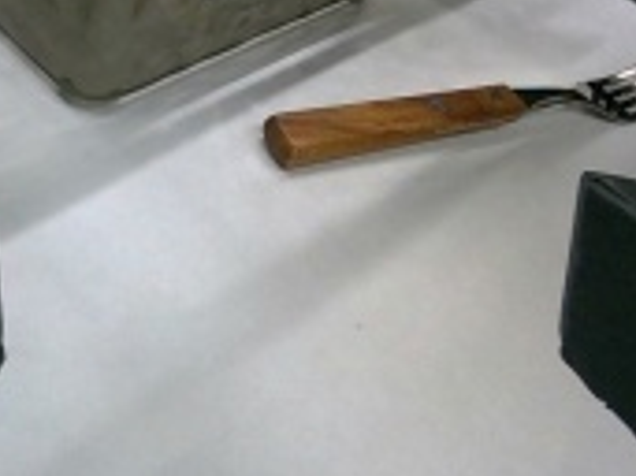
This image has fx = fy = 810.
The range from the camera to point x=422, y=158 is 26.4 cm.
The distance from the camera to point x=191, y=425 is 17.4 cm.
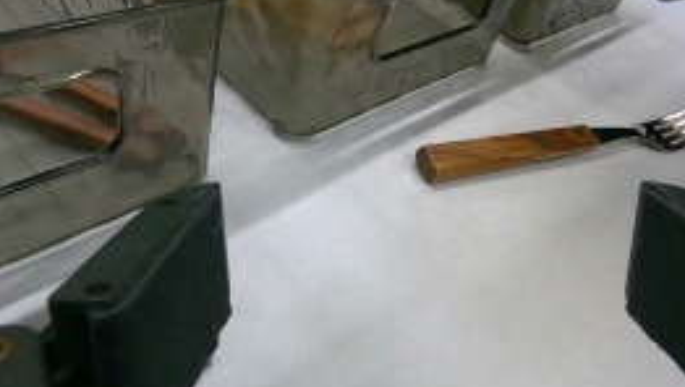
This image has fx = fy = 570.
The range from the camera to point x=113, y=268 is 7.2 cm.
The distance from the camera to point x=349, y=367 is 17.3 cm.
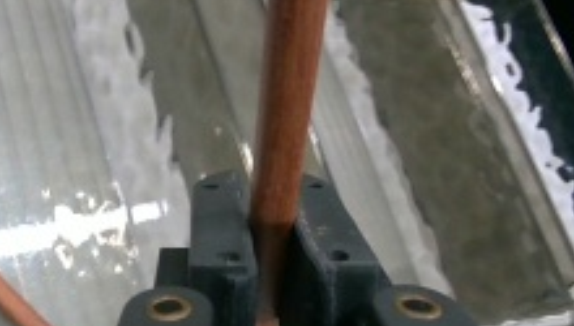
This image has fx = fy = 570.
The range from the camera to point x=450, y=194 is 33.8 cm.
The distance from the camera to point x=455, y=37 is 33.6 cm.
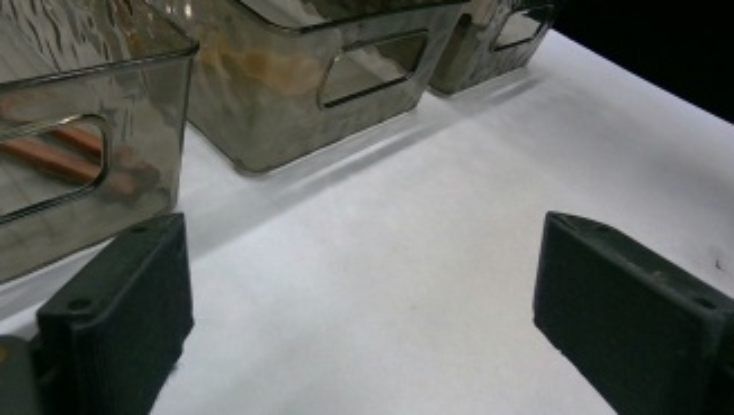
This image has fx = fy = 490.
The range from the camera to point x=248, y=30 is 18.7 cm.
The distance from the camera to point x=557, y=160 is 34.3 cm.
